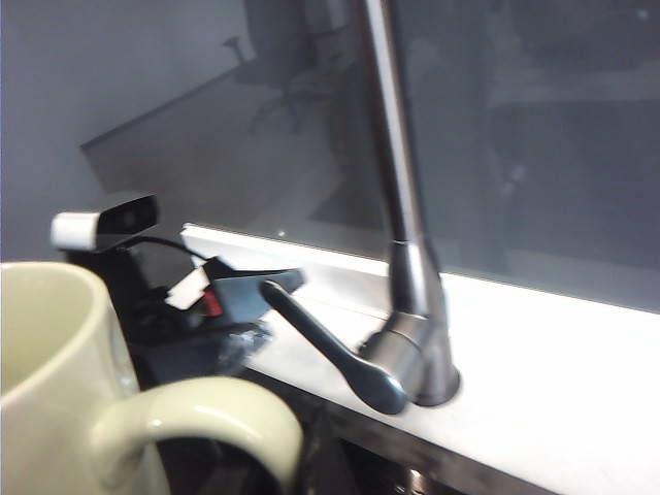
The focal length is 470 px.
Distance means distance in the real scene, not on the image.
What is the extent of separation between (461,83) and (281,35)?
0.457ft

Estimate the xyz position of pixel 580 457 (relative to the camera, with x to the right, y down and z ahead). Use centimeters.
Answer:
(16.0, 13.8, 30.8)

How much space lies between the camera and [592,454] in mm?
308

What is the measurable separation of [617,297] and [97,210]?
36.0 centimetres

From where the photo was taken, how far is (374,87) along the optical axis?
0.841 ft

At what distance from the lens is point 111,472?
0.274 ft

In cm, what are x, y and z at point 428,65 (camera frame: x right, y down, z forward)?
(6.0, -11.8, 30.7)

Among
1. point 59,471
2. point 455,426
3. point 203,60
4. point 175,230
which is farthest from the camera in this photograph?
point 175,230

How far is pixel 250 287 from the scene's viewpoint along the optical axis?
30.7cm

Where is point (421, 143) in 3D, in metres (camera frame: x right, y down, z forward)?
(0.062, -0.075, 0.343)

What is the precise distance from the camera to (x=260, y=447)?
77 mm

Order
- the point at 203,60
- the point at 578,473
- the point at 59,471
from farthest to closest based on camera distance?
the point at 203,60 > the point at 578,473 > the point at 59,471

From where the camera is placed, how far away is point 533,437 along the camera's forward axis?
0.326m

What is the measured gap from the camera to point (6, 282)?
4.26 inches

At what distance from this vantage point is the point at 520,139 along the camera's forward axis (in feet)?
1.005

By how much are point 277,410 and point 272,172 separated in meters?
0.364

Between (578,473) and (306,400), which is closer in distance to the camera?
(578,473)

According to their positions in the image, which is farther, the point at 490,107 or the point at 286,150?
the point at 286,150

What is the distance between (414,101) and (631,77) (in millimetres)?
128

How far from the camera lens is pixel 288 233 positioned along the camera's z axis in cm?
47.2

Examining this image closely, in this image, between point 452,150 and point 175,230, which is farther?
point 175,230

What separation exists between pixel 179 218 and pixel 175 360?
0.303 meters

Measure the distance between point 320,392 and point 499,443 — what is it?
14.5 cm
